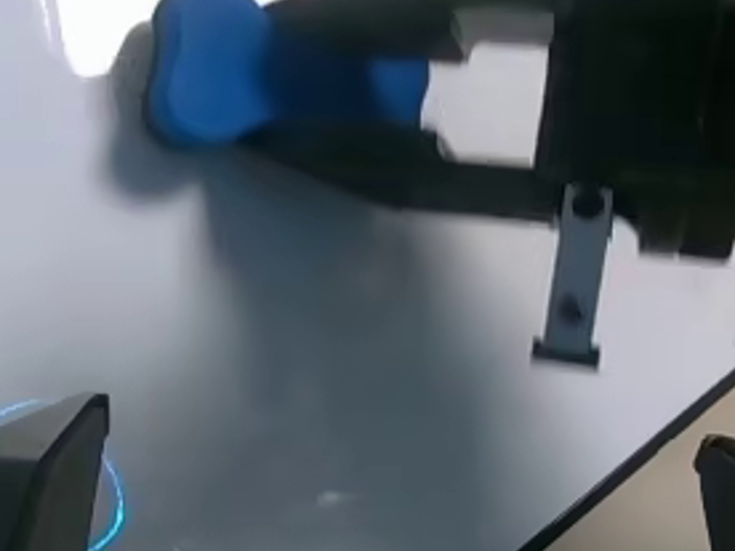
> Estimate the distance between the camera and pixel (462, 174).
0.249 m
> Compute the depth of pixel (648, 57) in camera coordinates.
0.220 m
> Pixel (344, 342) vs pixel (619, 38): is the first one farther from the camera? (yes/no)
Yes
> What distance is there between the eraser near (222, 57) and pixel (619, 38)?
0.085 m
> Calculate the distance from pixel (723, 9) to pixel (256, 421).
0.139 m
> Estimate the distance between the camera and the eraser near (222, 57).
0.240 m
